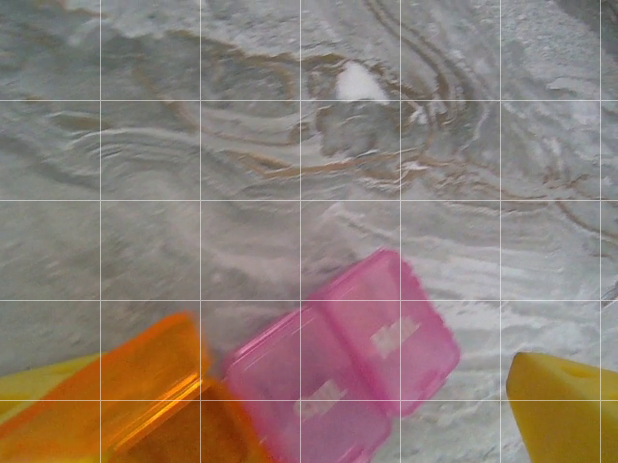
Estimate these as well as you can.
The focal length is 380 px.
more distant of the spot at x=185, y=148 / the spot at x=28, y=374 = spot at x=185, y=148
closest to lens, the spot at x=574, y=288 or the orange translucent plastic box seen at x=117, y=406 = orange translucent plastic box seen at x=117, y=406
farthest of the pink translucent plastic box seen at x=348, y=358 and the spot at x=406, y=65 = spot at x=406, y=65
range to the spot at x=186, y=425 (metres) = 0.090
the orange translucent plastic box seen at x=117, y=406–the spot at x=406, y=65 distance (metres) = 0.153
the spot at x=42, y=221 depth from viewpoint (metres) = 0.097
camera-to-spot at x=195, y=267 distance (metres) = 0.108
